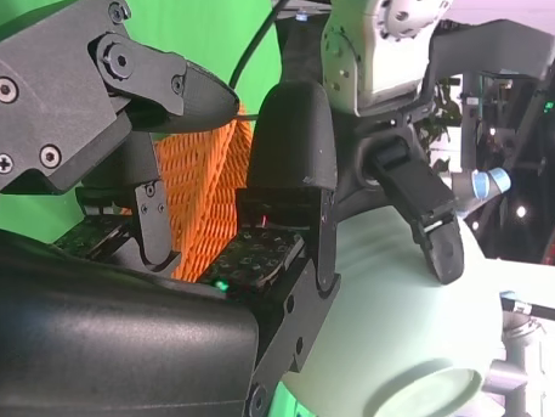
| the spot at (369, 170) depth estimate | 307 millimeters |
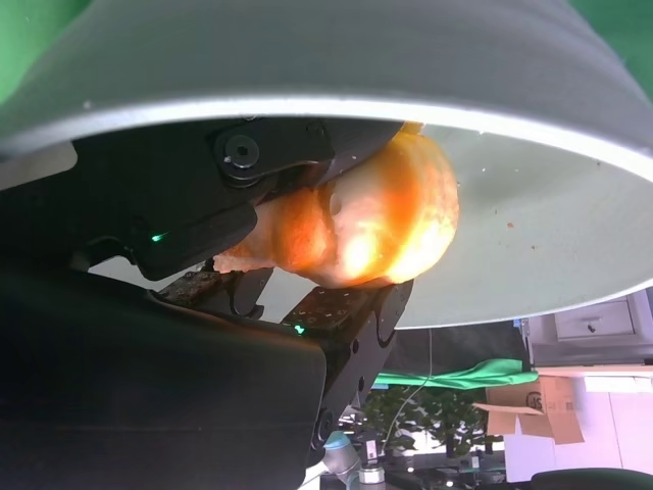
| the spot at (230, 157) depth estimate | 73 millimeters |
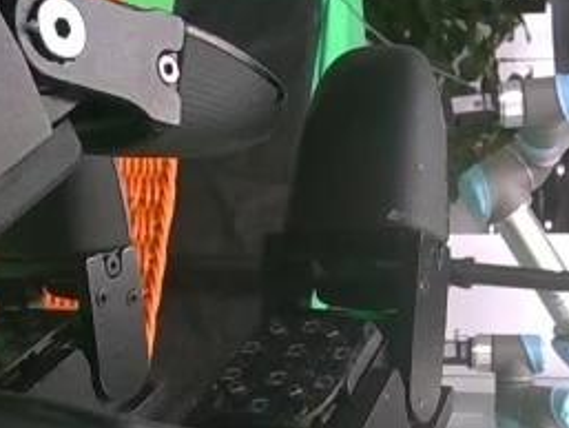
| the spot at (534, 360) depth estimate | 1566 millimeters |
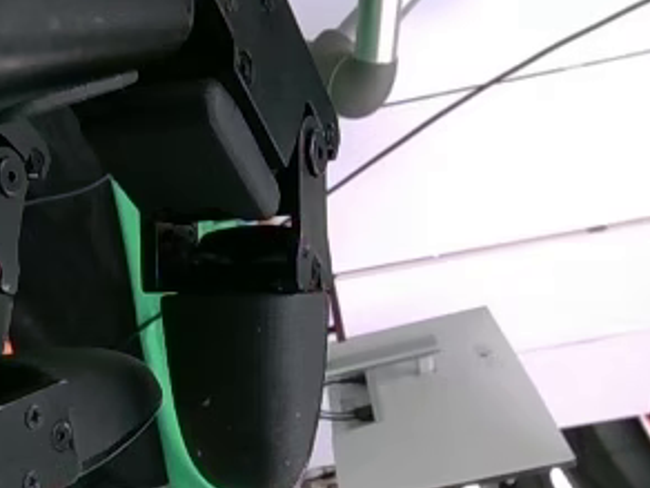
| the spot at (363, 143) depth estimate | 2181 millimeters |
